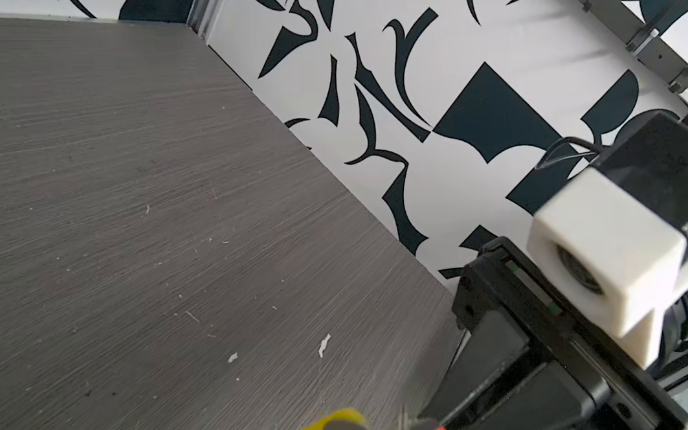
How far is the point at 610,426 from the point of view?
15.0 centimetres

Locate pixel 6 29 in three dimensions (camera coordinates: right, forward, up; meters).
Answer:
(-0.406, 0.601, 0.210)

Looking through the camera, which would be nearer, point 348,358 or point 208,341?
point 208,341

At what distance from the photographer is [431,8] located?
687 mm

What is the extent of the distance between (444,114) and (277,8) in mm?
358

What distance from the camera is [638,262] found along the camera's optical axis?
0.092m

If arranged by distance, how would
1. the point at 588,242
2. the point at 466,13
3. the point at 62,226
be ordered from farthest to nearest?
1. the point at 466,13
2. the point at 62,226
3. the point at 588,242

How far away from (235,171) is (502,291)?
53.2 centimetres

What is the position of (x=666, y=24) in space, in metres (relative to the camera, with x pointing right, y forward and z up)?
(0.428, 0.535, 0.236)

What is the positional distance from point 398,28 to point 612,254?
0.693 meters

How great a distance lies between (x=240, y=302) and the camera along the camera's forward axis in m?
0.502

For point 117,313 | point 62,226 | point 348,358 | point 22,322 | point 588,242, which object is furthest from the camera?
point 348,358

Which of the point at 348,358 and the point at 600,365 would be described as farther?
the point at 348,358

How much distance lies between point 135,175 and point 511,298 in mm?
498

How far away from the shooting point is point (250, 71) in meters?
0.892

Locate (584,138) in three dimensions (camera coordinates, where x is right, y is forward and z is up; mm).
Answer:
(367, 622, 108)

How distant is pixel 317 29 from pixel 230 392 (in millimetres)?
598

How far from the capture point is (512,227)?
28.12 inches

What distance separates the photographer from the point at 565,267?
114 mm

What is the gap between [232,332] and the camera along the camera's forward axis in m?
0.472

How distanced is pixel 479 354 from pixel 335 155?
714mm

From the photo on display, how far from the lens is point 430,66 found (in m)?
0.714

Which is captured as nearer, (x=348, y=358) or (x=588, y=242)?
(x=588, y=242)
